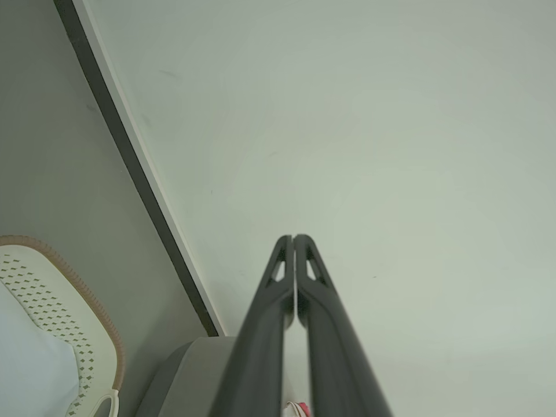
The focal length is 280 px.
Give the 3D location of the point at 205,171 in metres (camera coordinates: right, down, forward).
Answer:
(-0.179, -0.091, 0.714)

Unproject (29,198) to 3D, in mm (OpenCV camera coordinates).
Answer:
(-427, -17, 485)

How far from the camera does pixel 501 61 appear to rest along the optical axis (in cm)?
52.7

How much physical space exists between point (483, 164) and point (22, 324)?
915mm

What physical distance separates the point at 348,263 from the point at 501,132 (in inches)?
18.70

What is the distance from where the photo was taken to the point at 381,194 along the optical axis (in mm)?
687

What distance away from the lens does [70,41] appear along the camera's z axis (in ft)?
1.98

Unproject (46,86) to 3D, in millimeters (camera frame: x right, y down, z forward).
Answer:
(-442, -234, 544)

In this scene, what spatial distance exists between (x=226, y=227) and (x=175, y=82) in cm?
37.1

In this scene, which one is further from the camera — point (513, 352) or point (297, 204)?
point (513, 352)

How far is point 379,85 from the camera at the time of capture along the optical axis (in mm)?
580

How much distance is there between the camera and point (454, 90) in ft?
1.85

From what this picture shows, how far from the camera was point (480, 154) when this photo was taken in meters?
0.61

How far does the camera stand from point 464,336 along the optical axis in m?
0.88

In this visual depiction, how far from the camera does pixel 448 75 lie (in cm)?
55.4

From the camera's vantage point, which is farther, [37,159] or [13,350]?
[37,159]

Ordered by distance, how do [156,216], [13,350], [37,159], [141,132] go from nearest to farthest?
1. [13,350]
2. [37,159]
3. [141,132]
4. [156,216]

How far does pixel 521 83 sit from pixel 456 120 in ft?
0.44

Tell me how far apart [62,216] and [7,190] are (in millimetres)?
103

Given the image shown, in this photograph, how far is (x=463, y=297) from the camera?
2.630ft

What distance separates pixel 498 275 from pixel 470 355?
1.193 ft

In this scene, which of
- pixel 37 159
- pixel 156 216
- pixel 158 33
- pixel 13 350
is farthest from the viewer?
pixel 156 216

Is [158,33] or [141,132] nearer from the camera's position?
[158,33]
